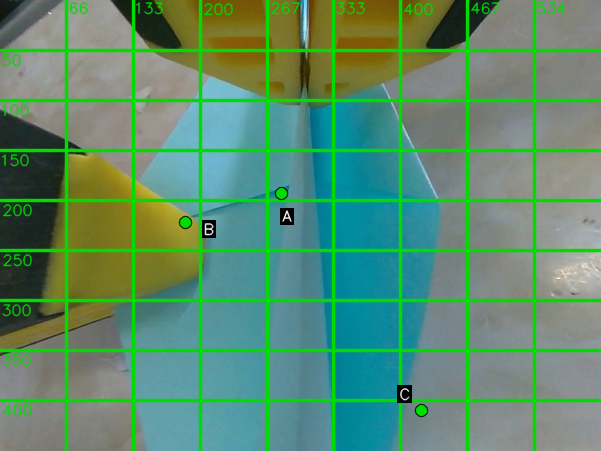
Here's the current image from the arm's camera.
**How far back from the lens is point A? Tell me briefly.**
Roughly 0.110 meters from the viewpoint.

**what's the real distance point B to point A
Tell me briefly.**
I get 0.028 meters.

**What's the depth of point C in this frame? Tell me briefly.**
Maybe 0.095 meters.

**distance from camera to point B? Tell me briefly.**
Roughly 0.103 meters from the viewpoint.

